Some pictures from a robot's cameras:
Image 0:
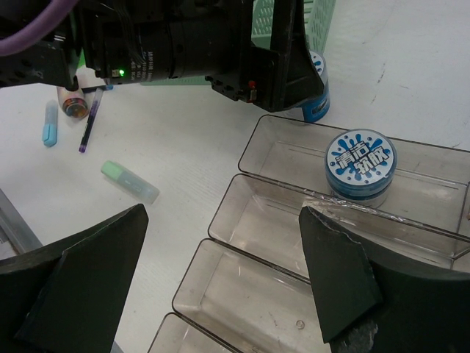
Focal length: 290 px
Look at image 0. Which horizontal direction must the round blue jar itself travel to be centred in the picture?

Left.

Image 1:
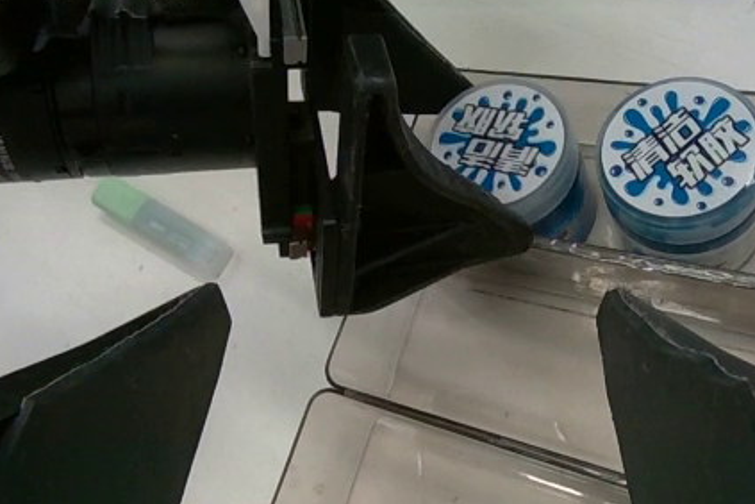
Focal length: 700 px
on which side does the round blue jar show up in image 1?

Right.

